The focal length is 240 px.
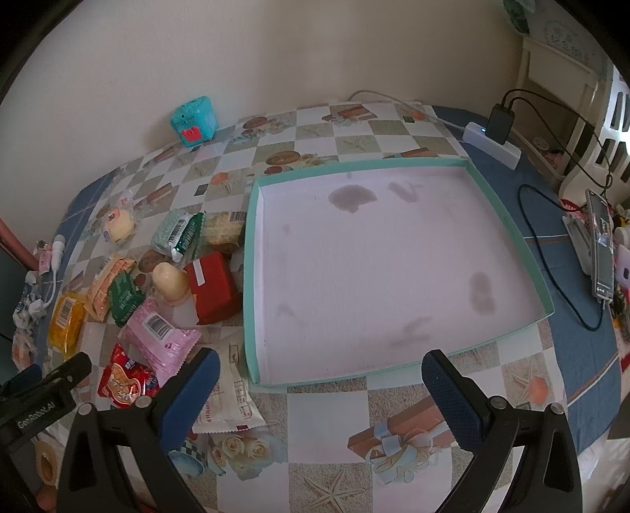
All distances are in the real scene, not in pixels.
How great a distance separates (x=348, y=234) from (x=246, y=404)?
19.1cm

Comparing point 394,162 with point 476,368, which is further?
point 394,162

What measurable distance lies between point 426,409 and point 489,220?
0.772ft

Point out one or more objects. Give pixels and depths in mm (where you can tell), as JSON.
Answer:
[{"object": "white pack", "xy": [229, 399], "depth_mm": 162}, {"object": "empty teal-rimmed tray", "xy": [251, 252], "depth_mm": 231}, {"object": "phone", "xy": [601, 241]}, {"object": "power strip", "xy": [492, 143], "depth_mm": 315}]

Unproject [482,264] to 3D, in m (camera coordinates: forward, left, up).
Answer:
(0.218, -0.180, -0.005)

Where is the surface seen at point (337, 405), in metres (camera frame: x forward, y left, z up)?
(0.169, -0.018, -0.119)

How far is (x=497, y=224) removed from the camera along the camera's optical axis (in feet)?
0.789

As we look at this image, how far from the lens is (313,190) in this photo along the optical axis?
0.985 feet

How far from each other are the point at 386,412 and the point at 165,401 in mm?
166

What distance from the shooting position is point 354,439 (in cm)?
14.9

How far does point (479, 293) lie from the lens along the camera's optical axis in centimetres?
20.1

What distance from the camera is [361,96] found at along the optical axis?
1.450 feet

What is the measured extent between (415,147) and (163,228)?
38.8cm

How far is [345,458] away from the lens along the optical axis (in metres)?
0.140

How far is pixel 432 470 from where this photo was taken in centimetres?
12.0

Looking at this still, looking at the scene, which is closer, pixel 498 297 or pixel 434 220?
pixel 498 297

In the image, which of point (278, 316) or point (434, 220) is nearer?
point (278, 316)

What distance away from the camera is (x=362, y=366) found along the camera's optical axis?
18.4cm
